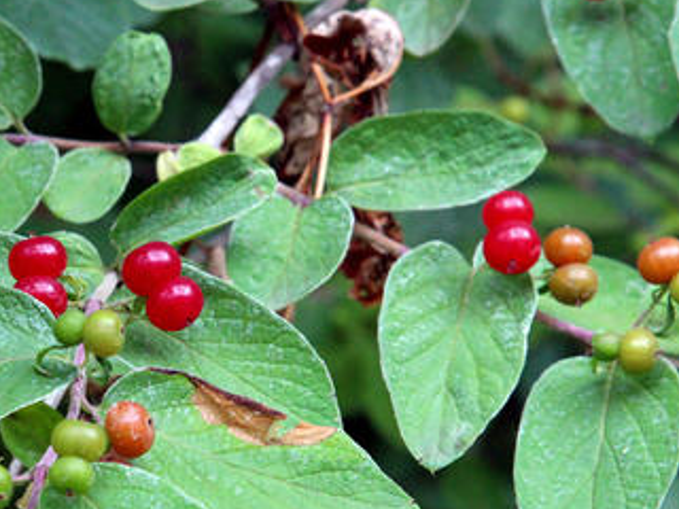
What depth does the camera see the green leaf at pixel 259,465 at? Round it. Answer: 26 centimetres
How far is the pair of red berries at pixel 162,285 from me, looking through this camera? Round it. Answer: 27 centimetres
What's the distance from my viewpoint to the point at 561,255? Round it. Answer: 30 centimetres
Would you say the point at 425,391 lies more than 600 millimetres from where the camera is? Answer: no
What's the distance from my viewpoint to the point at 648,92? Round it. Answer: 35 centimetres
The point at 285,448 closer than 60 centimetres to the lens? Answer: yes
